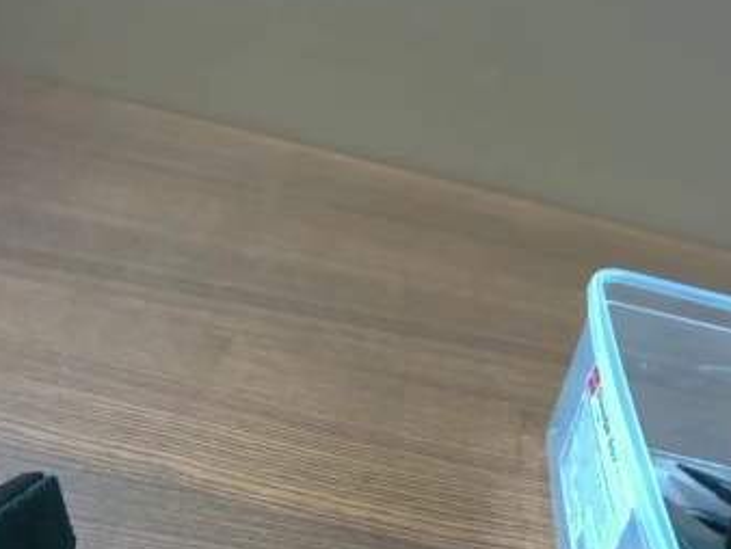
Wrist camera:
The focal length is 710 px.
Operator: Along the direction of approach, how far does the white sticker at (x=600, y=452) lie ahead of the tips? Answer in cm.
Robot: 13.1 cm
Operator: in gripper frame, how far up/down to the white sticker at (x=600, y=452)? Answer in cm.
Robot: down 10.7 cm
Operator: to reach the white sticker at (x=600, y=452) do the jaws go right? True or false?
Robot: true
